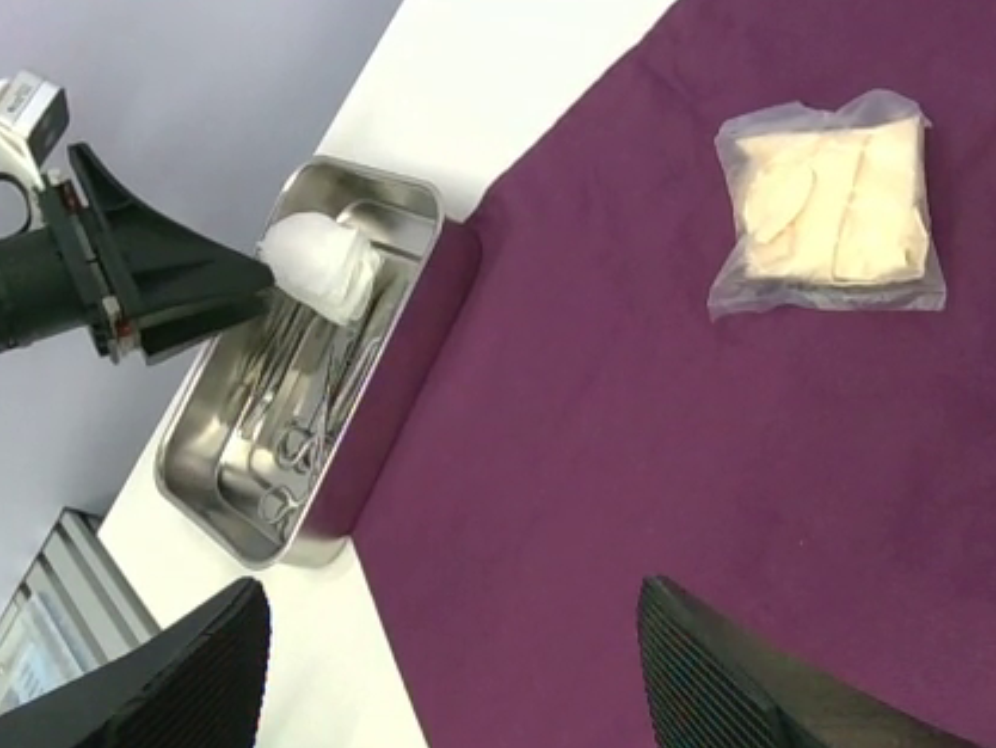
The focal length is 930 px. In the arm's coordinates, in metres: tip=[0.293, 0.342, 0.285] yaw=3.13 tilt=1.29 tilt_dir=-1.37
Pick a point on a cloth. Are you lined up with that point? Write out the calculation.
Cloth: pixel (966, 505)
Going straight down, the gripper lands at: (872, 728)
Error right in the image ≈ 0.046 m
Error up in the image ≈ 0.080 m
Image right, in the arm's axes = (cos(yaw), sin(yaw)) = (cos(3.13), sin(3.13)) = (-1.000, 0.012)
Image up, in the arm's axes = (-sin(yaw), cos(yaw)) = (-0.012, -1.000)
Move = error right × image right + error up × image up = 0.046 × (-1.000, 0.012) + 0.080 × (-0.012, -1.000) = (-0.047, -0.079) m
Goal = tip + move = (0.293, 0.342) + (-0.047, -0.079) = (0.246, 0.263) m
Distance to move = √((-0.047)² + (-0.079)²) = 0.092 m
Lined up (within 0.02 m)? 0.092 ≥ 0.02, so no
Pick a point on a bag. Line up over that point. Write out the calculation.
Bag: pixel (830, 187)
Going straight down, the gripper lands at: (872, 728)
Error right in the image ≈ 0.024 m, after correcting for the viewing angle (in raw pixels, the point is left of the landing spot)
Error up in the image ≈ 0.215 m
Image right, in the arm's axes = (cos(yaw), sin(yaw)) = (cos(3.13), sin(3.13)) = (-1.000, 0.012)
Image up, in the arm's axes = (-sin(yaw), cos(yaw)) = (-0.012, -1.000)
Move = error right × image right + error up × image up = 0.024 × (-1.000, 0.012) + 0.215 × (-0.012, -1.000) = (-0.027, -0.215) m
Goal = tip + move = (0.293, 0.342) + (-0.027, -0.215) = (0.266, 0.127) m
Distance to move = √((-0.027)² + (-0.215)²) = 0.217 m
Already lined up (within 0.02 m)? 0.217 ≥ 0.02, so no
